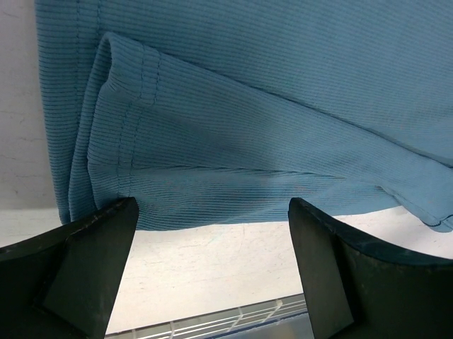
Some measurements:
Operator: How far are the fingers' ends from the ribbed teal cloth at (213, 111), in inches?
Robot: ~2.1 inches.
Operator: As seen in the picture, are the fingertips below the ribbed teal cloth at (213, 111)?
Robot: Yes.
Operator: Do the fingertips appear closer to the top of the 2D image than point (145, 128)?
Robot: No.
